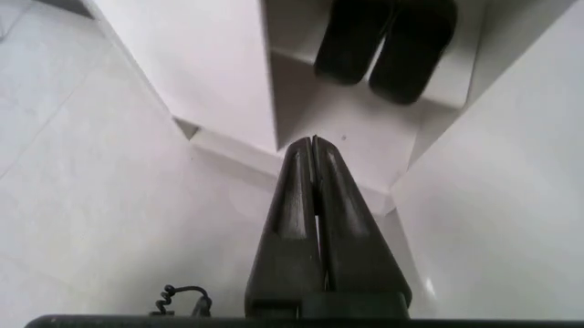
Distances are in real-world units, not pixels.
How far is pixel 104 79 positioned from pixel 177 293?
782 millimetres

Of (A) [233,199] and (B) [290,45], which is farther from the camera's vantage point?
(A) [233,199]

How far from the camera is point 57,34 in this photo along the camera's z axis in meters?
1.097

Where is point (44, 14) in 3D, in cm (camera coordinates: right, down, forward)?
(-94.1, -56.8, 113.2)

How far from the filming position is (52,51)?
1.104 metres

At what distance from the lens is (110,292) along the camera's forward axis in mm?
736

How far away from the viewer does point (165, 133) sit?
92.7cm

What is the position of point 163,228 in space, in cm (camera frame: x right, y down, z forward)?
(-33.8, 18.0, 79.5)

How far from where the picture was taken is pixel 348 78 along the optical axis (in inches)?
18.83

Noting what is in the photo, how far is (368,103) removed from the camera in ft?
2.501

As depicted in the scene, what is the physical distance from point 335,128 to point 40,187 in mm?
864

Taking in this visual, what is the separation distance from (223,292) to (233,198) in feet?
0.801

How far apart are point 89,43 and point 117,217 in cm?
70.6

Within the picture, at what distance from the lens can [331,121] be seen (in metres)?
0.744

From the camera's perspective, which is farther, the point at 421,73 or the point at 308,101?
the point at 308,101

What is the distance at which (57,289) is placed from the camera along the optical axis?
2.440 ft

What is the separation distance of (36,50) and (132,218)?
843mm

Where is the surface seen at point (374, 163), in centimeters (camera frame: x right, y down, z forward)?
(19.9, 0.4, 69.1)

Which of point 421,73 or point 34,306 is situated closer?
point 421,73

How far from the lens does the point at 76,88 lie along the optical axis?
1026 mm

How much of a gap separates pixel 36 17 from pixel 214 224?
3.587 ft
